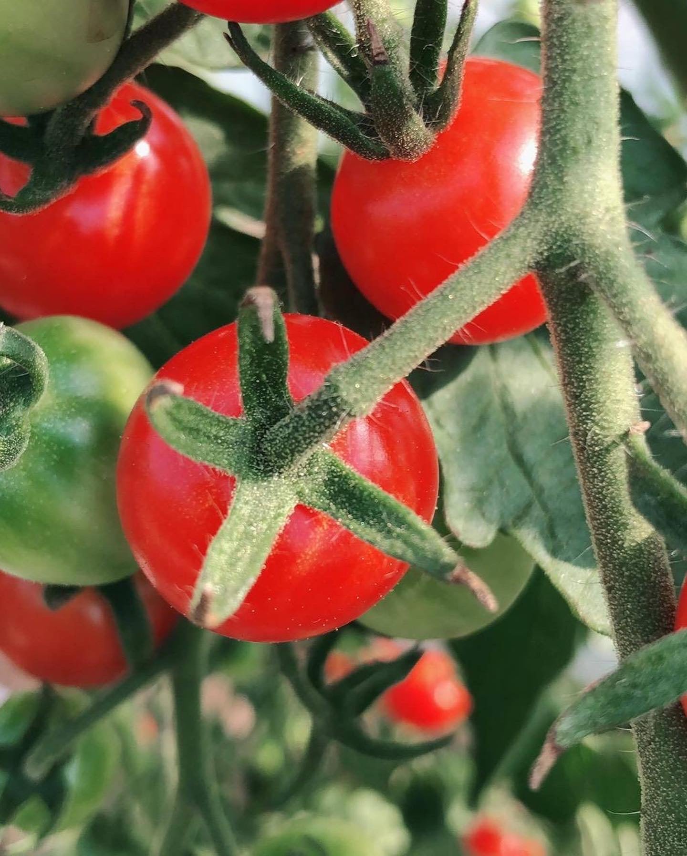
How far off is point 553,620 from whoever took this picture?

0.192 m

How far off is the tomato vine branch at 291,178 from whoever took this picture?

0.145 m

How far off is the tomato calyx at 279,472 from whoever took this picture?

0.109 m

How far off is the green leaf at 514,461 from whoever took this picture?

0.151 m

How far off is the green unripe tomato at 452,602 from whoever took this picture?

0.160 m

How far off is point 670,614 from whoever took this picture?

0.110 m

